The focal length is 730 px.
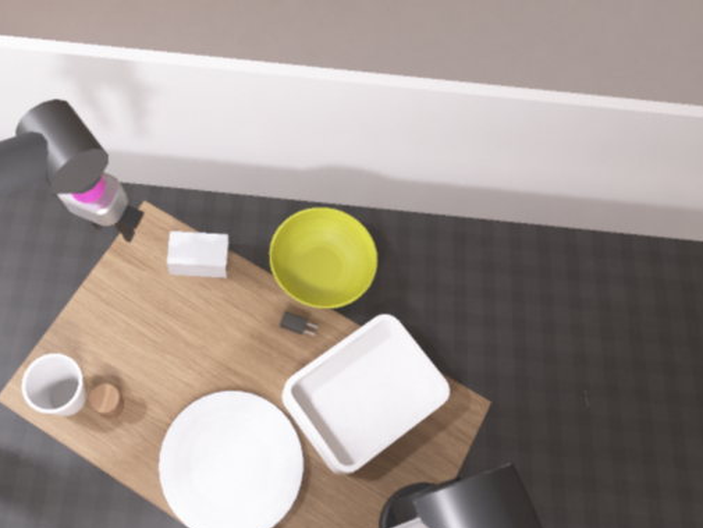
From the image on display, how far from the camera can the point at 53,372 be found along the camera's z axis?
1.049m

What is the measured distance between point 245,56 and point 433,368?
151.4 cm

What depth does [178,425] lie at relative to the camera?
42.54 inches

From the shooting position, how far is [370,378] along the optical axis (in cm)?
116.6

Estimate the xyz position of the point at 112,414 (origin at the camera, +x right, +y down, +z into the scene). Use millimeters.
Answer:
(-352, 222, 1054)

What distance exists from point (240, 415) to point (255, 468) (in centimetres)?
8.0

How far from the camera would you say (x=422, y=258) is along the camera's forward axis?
125.8 cm

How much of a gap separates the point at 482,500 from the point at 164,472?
55.2 cm

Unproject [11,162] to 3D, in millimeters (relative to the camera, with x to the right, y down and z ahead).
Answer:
(-331, -99, 680)

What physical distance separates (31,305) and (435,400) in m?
0.654

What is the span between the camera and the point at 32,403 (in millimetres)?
980

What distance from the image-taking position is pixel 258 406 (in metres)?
1.111

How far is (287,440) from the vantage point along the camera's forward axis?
3.611 ft

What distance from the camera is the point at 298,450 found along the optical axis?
1.095 metres
